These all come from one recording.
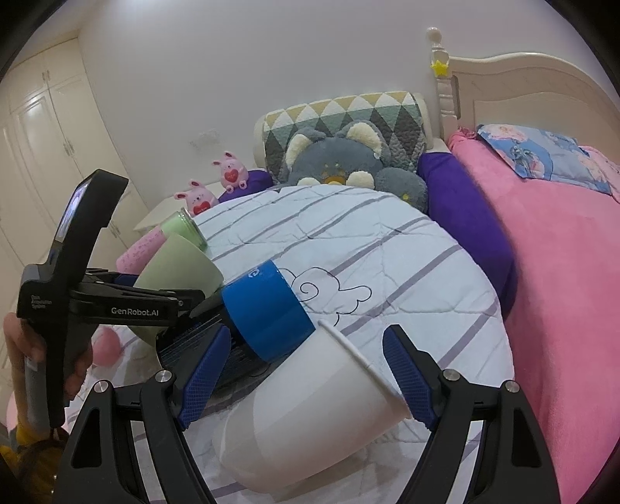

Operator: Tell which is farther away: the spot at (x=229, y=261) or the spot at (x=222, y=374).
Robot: The spot at (x=229, y=261)
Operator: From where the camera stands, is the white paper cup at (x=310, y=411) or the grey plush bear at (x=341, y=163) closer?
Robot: The white paper cup
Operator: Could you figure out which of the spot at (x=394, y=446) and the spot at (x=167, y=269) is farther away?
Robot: The spot at (x=167, y=269)
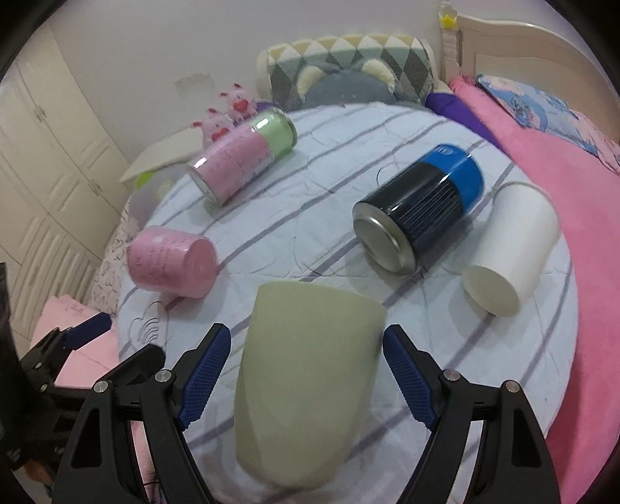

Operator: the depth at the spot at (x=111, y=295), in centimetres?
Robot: 87.7 centimetres
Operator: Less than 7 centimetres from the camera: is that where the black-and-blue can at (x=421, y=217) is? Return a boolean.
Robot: False
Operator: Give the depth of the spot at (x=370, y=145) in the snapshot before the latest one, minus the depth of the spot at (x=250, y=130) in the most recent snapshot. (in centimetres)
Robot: 49.0 centimetres
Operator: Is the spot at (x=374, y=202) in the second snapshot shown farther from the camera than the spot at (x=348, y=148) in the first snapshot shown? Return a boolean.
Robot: False
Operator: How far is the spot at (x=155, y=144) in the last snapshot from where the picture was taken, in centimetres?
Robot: 126.1 centimetres
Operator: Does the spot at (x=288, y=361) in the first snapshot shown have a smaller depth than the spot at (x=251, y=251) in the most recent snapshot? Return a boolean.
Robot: True
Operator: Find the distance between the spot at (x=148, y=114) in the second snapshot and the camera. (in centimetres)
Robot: 109.9 centimetres
